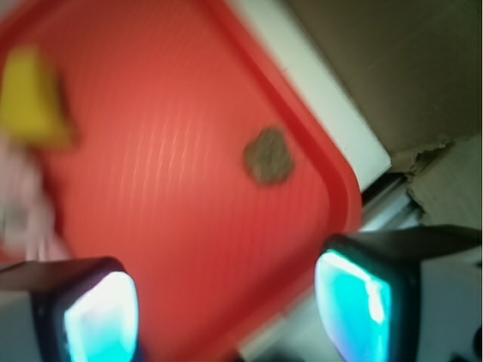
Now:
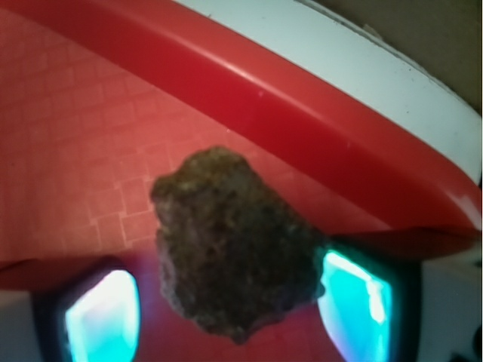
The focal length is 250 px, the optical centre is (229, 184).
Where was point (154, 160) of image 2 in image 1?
[249, 122]
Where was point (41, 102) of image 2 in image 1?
[215, 84]
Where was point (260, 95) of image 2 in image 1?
[294, 115]
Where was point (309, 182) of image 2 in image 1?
[299, 151]
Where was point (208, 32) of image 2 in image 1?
[286, 89]
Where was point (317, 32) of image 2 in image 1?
[328, 95]
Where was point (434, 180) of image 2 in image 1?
[336, 161]
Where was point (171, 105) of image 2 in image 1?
[262, 104]
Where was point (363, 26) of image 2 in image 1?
[350, 99]
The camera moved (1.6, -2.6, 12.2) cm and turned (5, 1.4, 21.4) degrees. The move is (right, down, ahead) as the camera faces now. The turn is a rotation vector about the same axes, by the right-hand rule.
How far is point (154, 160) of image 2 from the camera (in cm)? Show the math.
Same point in image 1: (249, 122)
Lens distortion: small
Without the rotation = (249, 122) rotated by (-5, -1.4, -21.4) degrees = (223, 142)
Shift in x = 223 - 154 = 69 px
Pixels from centre = 223 - 229 = -6 px
Depth = (focal length * move right - pixels from centre * move ahead) / shift = (250 * 1.6 - (-6) * 12.2) / 69 = (400 - (-73.2)) / 69 = 473.2 / 69 = 6.9 cm
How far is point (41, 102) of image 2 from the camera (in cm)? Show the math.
Same point in image 1: (215, 84)
Lens distortion: too large to triangulate
Estimated depth: about 6.8 cm
